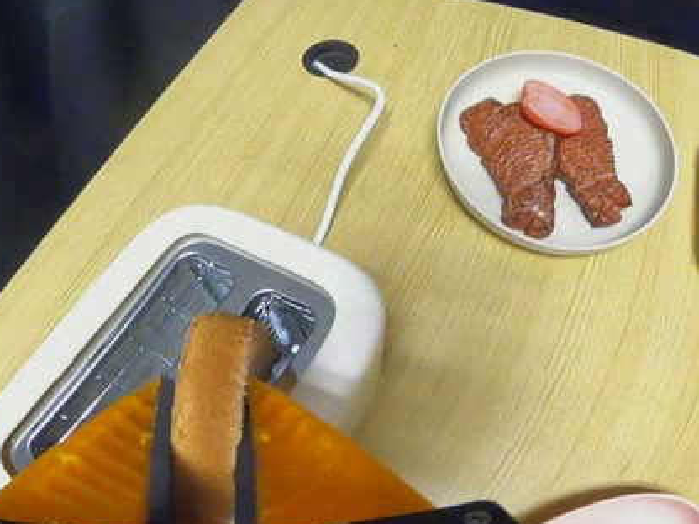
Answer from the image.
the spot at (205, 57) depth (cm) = 55.2
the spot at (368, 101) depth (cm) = 49.4
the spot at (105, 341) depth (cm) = 22.4
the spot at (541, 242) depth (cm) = 38.5
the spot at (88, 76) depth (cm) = 78.1
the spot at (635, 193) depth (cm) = 40.9
